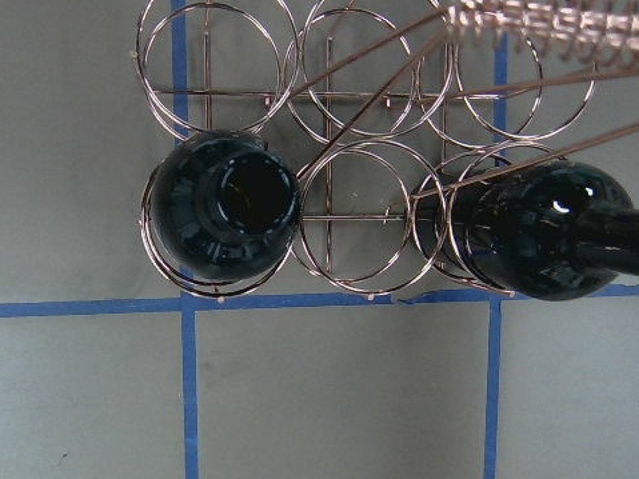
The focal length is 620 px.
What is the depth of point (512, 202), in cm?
31.2
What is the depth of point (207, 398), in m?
0.462
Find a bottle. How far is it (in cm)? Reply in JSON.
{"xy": [226, 203], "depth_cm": 19.4}
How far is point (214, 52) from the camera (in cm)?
43.3
